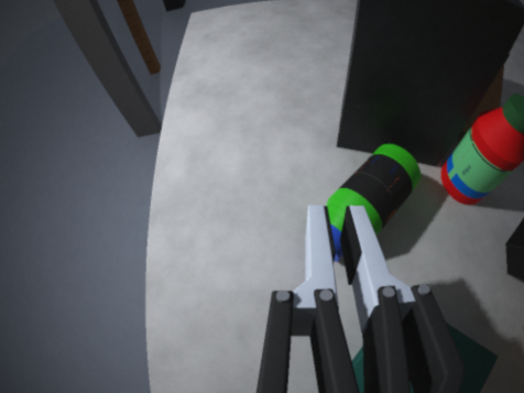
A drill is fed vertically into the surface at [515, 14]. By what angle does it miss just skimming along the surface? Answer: 0 deg.
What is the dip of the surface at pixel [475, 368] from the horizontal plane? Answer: 0 deg.
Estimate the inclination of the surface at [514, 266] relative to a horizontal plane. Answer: 90 deg.
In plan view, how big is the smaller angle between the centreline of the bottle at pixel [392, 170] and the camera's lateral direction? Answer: 43 deg.
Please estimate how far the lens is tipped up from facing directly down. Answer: 27 deg.
